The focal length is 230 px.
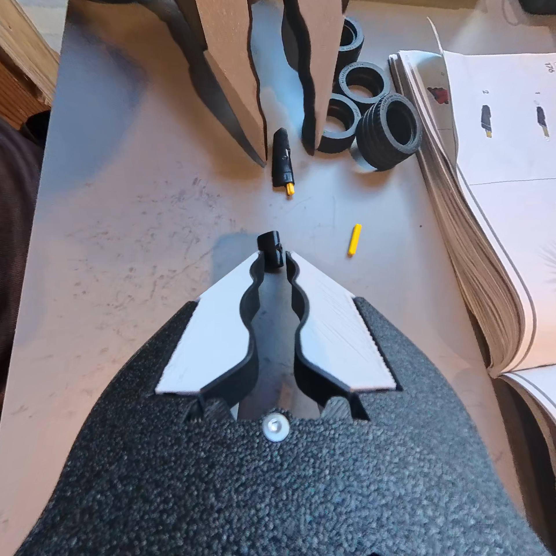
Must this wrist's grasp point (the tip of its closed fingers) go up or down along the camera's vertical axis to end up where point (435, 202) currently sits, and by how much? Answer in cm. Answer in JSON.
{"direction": "up", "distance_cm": 4.3}

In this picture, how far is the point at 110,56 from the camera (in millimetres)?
185

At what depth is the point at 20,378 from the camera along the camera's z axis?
131 millimetres

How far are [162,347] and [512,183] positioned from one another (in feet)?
0.765

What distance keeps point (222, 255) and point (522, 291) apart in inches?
7.00

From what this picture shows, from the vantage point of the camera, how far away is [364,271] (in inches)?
6.41

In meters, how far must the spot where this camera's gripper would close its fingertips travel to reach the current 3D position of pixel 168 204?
0.084

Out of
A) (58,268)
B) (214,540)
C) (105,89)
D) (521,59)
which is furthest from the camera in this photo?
(521,59)

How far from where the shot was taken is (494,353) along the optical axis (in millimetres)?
147

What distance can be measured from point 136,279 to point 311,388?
0.131 meters

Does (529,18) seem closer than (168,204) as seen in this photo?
No

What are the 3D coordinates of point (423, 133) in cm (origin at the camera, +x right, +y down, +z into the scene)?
(11.2, -11.1, 17.9)

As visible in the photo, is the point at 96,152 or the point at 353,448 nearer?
the point at 353,448

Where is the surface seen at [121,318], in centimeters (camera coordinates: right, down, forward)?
(-9.6, 2.5, 14.3)

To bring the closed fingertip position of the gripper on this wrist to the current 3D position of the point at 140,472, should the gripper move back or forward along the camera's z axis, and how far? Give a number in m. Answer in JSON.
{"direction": "back", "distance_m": 0.108}

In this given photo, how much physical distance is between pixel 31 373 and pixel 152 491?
148mm

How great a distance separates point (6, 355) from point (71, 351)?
0.048 meters

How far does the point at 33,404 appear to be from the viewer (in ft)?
0.422

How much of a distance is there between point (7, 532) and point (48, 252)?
14.6cm

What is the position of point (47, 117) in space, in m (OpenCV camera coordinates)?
(-0.270, -0.187, 0.273)

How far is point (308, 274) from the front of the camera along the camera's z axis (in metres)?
0.112

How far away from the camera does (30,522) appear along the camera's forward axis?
4.61 inches

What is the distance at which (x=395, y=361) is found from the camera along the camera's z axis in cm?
7.1

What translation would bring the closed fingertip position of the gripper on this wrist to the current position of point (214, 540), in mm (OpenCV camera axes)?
(-10, 56, -115)

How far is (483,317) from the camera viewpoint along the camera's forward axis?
0.151 meters

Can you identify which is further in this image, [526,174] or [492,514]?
[526,174]

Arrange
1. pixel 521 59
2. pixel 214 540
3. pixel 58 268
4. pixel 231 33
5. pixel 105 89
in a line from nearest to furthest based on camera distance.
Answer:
1. pixel 214 540
2. pixel 231 33
3. pixel 58 268
4. pixel 105 89
5. pixel 521 59
